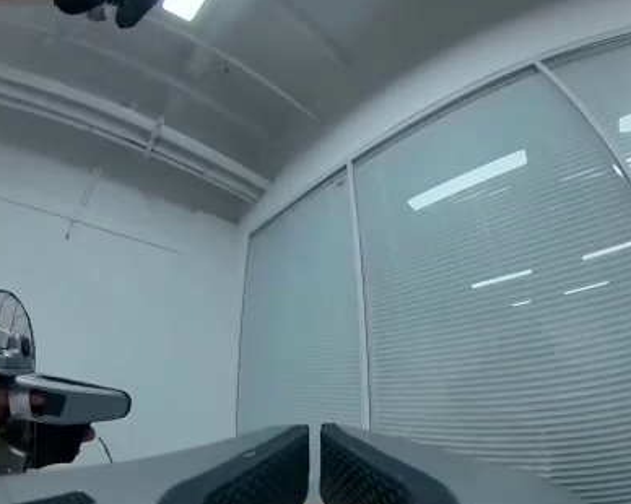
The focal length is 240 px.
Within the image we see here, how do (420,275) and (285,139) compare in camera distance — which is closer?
(420,275)

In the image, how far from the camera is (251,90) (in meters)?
2.296

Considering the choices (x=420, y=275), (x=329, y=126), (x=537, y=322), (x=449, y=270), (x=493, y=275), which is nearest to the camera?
(x=537, y=322)

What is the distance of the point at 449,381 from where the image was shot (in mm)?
690

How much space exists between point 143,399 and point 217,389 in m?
0.542

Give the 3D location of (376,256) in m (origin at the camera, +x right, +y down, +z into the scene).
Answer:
(0.281, 0.015, 1.124)

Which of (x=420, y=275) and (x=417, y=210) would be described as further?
(x=417, y=210)

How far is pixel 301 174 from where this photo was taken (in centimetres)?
187.8

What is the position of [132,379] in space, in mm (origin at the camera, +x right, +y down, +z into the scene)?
(-1253, 805, 1277)

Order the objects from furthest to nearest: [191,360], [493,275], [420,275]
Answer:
[191,360] > [420,275] > [493,275]

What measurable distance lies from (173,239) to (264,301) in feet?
3.342

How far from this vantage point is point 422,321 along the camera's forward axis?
2.801 feet

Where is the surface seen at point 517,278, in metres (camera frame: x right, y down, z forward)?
(0.658, 0.059, 0.665)

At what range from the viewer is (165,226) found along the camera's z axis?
196.5 centimetres

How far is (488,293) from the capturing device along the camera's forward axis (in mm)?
718

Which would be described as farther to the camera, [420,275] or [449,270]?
[420,275]

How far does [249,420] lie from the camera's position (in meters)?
1.339

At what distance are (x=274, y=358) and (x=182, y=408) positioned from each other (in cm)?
82.5

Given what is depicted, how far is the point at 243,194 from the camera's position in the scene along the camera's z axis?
224.5 centimetres

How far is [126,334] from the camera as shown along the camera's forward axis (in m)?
1.391

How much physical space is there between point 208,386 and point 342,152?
1.912 metres

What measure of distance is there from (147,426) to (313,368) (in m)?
1.258

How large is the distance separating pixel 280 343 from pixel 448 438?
3.366 feet
